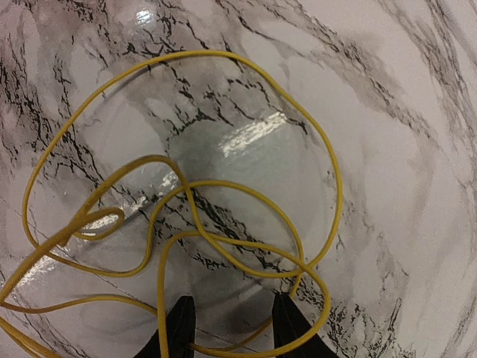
Q: What's the left-right separation from the fingertips to the bare marble? I need it in mm. Leave out the unit. Positive means right.
A: 73
Q: What's the approach distance from the fingertips to the bare marble? I need it in mm. Leave out the unit.
A: 53
Q: For the tool to point directly at the bare marble, does it move up or down in the camera picture?
A: up
